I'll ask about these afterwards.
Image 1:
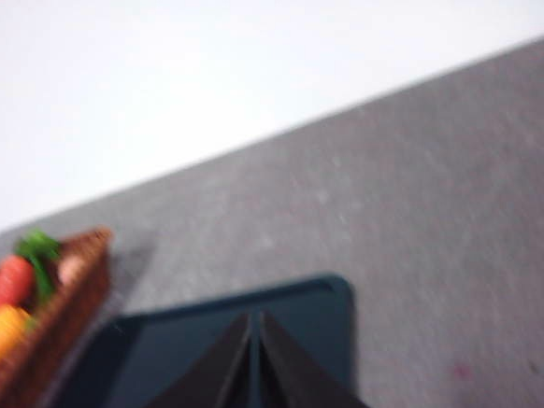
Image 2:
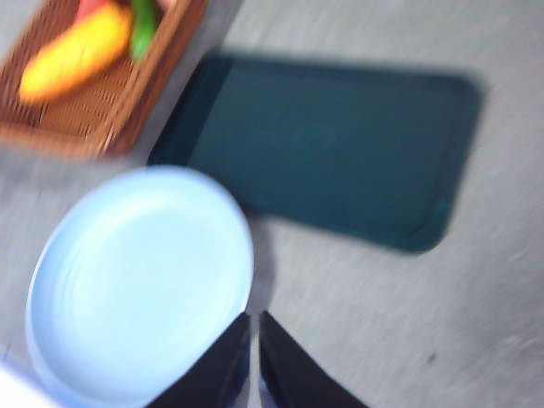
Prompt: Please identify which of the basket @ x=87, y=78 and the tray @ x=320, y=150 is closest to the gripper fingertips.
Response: the tray

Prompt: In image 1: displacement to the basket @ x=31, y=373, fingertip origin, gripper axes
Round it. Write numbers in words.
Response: twenty centimetres left, twenty centimetres down, twenty centimetres forward

